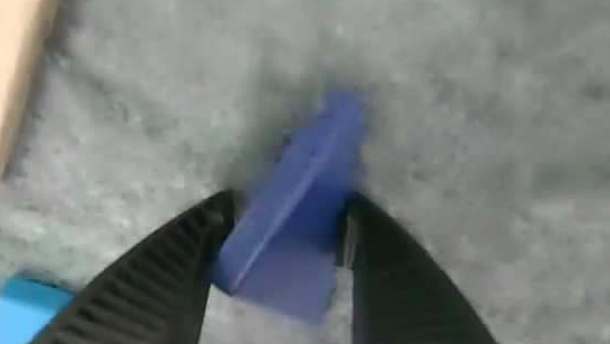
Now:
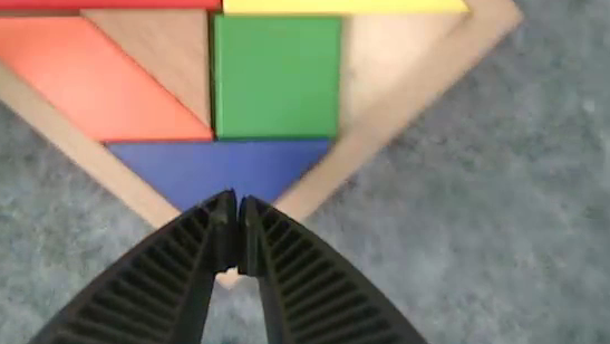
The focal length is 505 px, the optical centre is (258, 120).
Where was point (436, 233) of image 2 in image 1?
[224, 66]
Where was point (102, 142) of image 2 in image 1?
out of view
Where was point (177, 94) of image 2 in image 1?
out of view
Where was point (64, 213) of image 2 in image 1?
out of view
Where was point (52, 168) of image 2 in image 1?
out of view
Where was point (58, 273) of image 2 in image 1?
out of view
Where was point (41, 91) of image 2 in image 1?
out of view
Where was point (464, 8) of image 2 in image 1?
out of view
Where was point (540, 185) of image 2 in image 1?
out of view
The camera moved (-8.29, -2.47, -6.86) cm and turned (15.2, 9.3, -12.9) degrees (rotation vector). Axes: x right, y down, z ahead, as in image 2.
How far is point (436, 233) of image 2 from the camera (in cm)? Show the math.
In image 1: (224, 66)
Lens distortion: small
Without the rotation = (224, 66) rotated by (-15.2, -9.3, 12.9) degrees = (138, 184)
Shift in x = 138 - 436 = -298 px
Pixels from centre = 138 - 258 = -120 px
Depth = (focal length * move right - pixels from centre * move ahead) / shift = (505 * (-8.29) - (-120) * (-6.86)) / (-298) = (-4186.45 - 823.2) / (-298) = -5009.65 / (-298) = 16.8 cm
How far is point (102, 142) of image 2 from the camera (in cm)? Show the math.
In image 1: out of view, so can't triangulate
Estimated depth ≈ 15.0 cm
